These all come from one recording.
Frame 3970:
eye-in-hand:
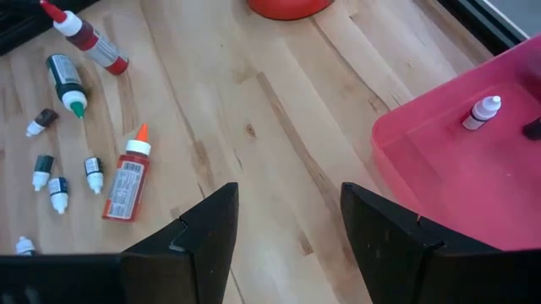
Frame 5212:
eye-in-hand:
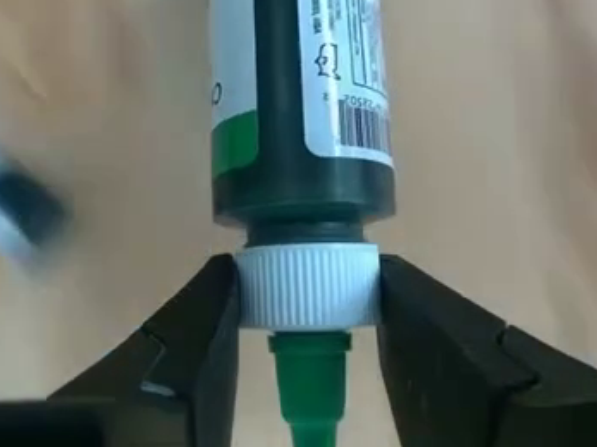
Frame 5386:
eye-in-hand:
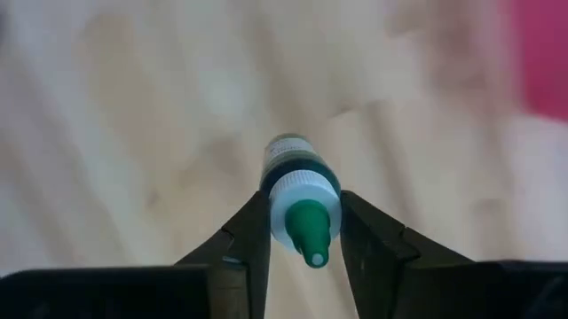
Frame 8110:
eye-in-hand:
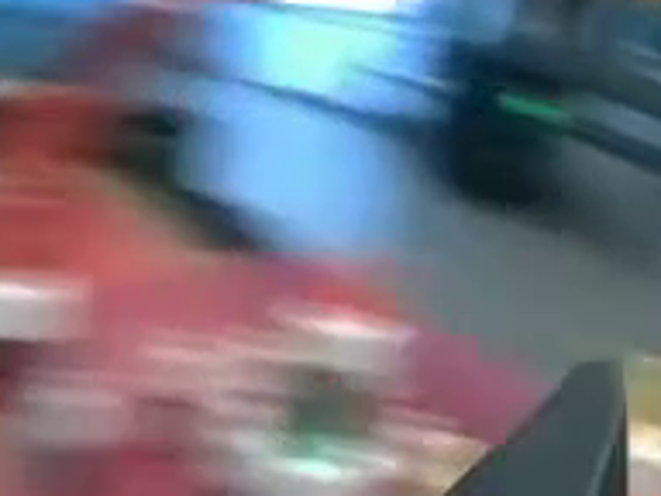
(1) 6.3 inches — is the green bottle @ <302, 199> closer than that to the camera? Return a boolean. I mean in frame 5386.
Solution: True
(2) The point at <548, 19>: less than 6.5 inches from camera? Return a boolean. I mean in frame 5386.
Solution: False
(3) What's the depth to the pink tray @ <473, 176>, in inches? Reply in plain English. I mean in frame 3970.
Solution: The depth of the pink tray @ <473, 176> is 10.4 inches.
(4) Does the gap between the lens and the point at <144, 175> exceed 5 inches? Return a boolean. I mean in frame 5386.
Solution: True
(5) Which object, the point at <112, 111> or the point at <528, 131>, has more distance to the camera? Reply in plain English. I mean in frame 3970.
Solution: Of the two, the point at <112, 111> and the point at <528, 131>, the farther is the point at <112, 111>.
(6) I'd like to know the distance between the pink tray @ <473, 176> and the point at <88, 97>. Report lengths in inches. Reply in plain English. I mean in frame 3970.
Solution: The pink tray @ <473, 176> and the point at <88, 97> are 19.8 inches apart.
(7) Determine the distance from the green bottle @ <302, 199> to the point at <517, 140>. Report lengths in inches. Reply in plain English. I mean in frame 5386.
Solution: The distance of the green bottle @ <302, 199> from the point at <517, 140> is about 10.7 inches.
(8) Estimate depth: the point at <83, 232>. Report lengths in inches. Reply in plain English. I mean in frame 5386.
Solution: Along the camera's viewing axis, the point at <83, 232> is 10.3 inches out.
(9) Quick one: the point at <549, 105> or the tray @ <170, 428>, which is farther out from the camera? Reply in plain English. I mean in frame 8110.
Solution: Comparing the point at <549, 105> and the tray @ <170, 428>, the more distant object is the point at <549, 105>.
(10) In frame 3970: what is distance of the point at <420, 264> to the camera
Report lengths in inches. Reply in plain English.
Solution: The z-distance from the camera to the point at <420, 264> is 2.5 inches.
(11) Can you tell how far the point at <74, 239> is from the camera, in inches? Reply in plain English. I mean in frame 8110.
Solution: The camera's distance to the point at <74, 239> comes out to 23.4 inches.
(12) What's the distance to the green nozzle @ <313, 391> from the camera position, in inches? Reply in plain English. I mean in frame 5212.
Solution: The green nozzle @ <313, 391> sits 3.7 inches from the camera.
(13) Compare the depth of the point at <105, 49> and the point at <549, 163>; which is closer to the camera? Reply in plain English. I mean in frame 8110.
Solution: Of the point at <105, 49> and the point at <549, 163>, the shallower in depth is the point at <105, 49>.
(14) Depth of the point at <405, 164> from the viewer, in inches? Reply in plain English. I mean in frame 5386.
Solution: From where the picture was taken, the point at <405, 164> is about 10.4 inches away.
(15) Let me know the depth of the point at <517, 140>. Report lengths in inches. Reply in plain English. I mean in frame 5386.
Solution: The z-distance from the camera to the point at <517, 140> is 10.4 inches.
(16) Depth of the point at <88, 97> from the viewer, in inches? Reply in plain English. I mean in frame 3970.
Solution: From where the picture was taken, the point at <88, 97> is about 16.1 inches away.
